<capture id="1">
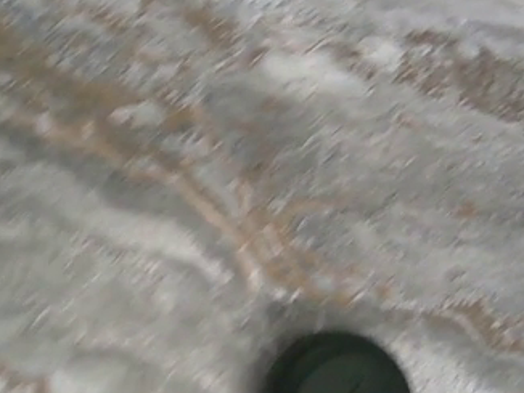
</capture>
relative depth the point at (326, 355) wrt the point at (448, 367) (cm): -3
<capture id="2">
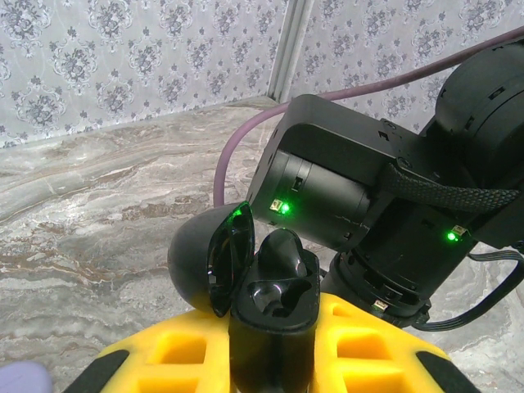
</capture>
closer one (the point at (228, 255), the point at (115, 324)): point at (228, 255)
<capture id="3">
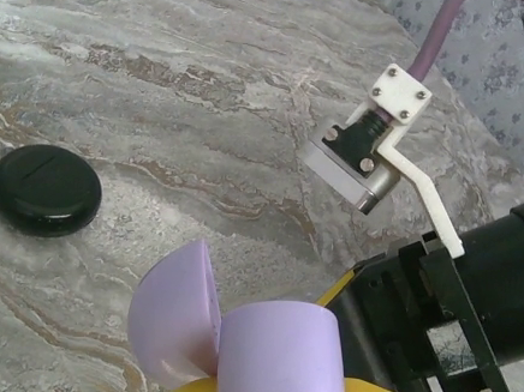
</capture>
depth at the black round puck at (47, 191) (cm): 22
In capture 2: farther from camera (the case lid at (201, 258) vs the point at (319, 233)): point at (319, 233)
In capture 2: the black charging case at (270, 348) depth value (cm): 6
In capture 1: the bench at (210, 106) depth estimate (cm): 21
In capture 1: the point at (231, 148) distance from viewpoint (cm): 21
